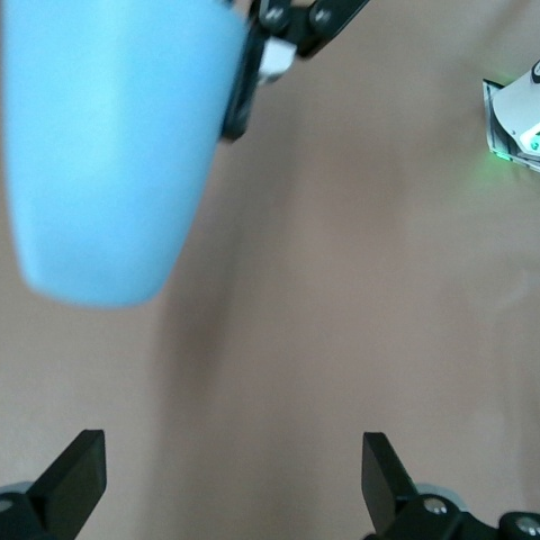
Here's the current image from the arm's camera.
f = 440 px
lateral/vertical alignment correction for the cup at column 115, row 147
left 2.1 in / up 4.5 in
Given the gripper's current pointing direction, how far ahead of the fingertips is the cup at column 115, row 147?
approximately 1.2 in
